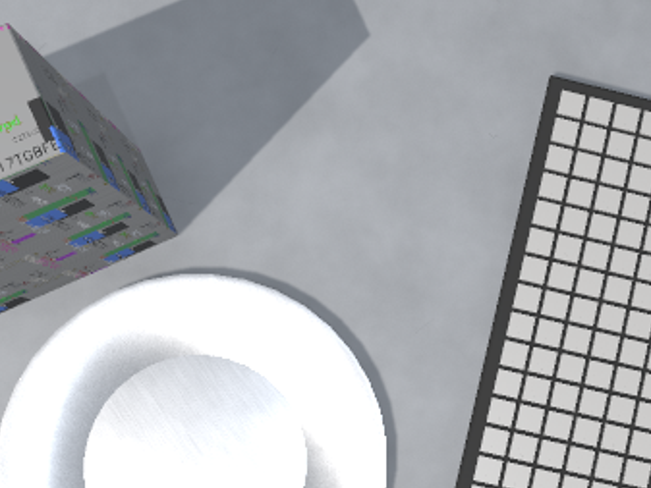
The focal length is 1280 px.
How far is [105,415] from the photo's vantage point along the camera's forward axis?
2.758ft

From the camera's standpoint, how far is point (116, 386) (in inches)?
33.15

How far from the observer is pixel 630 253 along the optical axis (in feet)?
2.70

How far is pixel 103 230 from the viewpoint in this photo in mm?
746

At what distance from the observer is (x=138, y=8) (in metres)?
0.88

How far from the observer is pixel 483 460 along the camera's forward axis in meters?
0.81

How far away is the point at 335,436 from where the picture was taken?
0.82 meters

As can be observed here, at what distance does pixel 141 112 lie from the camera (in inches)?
34.12

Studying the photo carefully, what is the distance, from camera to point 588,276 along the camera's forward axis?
2.695 feet

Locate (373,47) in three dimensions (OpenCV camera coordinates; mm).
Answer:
(33, -133, 864)

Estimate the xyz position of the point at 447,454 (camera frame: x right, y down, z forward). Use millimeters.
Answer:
(79, 138, 830)
